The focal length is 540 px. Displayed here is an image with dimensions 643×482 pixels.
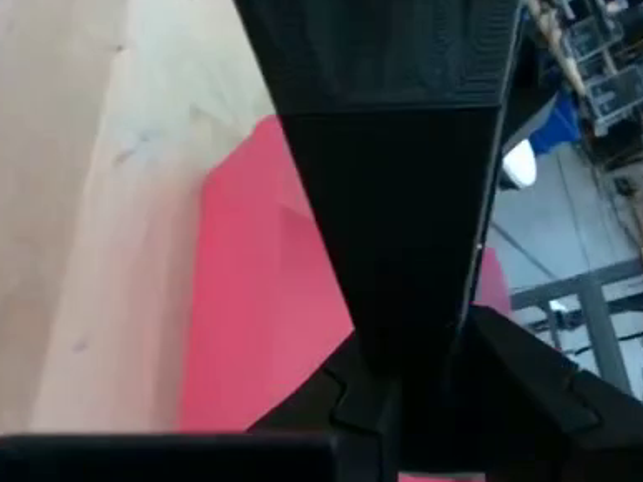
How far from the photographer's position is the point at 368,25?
53 millimetres

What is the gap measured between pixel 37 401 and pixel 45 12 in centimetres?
17.6

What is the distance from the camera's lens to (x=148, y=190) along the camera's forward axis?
10.77 inches

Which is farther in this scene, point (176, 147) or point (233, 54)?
point (233, 54)

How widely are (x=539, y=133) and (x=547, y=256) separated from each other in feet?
3.950

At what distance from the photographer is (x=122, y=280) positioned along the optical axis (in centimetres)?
24.7

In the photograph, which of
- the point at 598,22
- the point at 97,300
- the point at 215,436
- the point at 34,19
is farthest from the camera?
the point at 598,22

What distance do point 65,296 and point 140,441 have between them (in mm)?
209

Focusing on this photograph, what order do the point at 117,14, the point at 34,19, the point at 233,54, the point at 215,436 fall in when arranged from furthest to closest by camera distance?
1. the point at 233,54
2. the point at 117,14
3. the point at 34,19
4. the point at 215,436

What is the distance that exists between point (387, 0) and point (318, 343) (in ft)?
0.958

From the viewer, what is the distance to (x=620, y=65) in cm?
458.2

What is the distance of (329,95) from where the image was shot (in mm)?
57

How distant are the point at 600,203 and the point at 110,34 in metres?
5.288

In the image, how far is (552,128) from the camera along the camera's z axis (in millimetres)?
3006

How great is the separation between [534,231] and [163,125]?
153.81 inches

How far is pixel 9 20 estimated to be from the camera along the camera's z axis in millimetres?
247

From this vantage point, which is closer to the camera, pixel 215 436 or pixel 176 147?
pixel 215 436

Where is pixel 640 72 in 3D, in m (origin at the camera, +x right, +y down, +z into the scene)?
(2.851, -1.510, 4.488)

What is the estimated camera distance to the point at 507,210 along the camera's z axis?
3531 mm

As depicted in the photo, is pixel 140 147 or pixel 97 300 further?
pixel 140 147

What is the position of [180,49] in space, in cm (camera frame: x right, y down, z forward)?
(-8.2, -11.3, 32.5)

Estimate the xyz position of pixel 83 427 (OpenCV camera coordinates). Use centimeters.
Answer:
(-8.9, 7.1, 21.5)

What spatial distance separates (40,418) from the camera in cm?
20.5
